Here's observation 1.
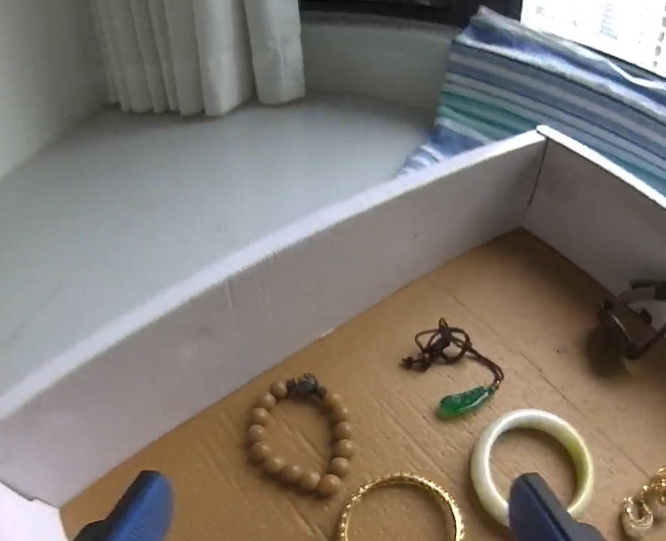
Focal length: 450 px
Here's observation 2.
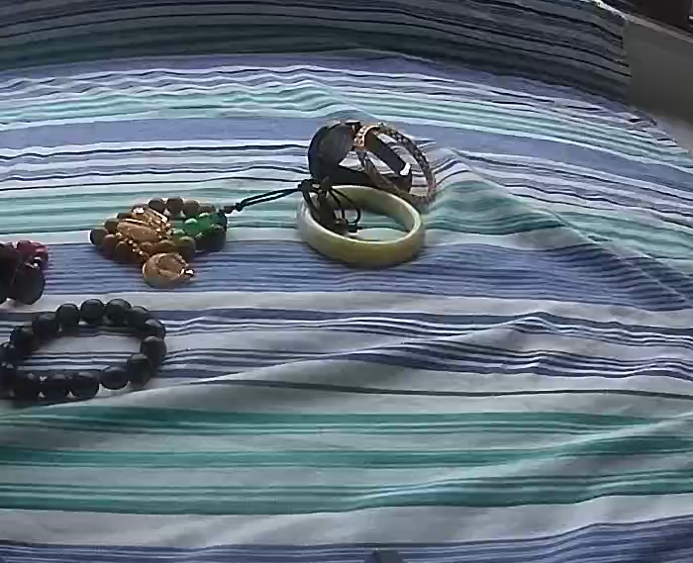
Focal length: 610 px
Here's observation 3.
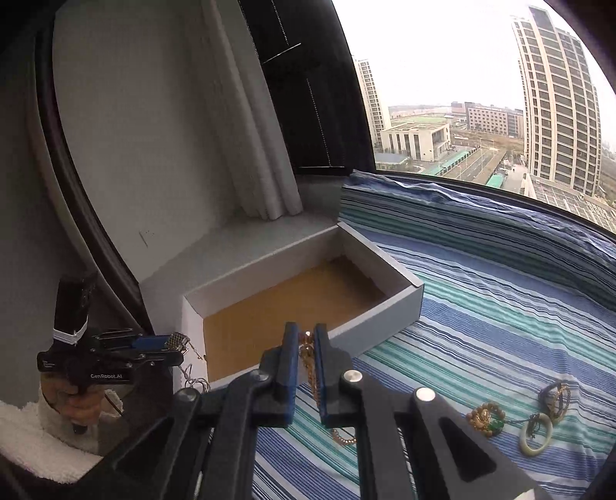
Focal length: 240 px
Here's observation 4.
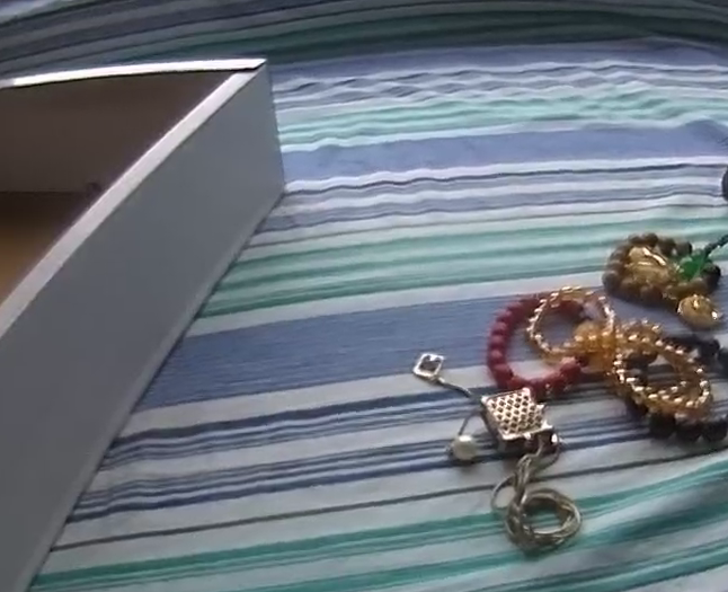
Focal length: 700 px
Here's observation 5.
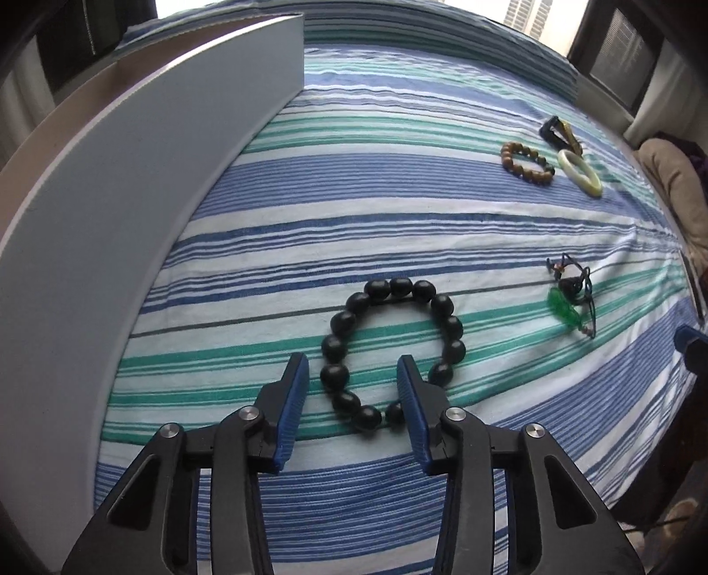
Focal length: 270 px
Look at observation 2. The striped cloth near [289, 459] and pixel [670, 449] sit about 18.8 cm from each other.
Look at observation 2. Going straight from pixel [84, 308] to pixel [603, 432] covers 25.7 cm.
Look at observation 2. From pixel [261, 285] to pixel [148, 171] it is 16.1 cm.
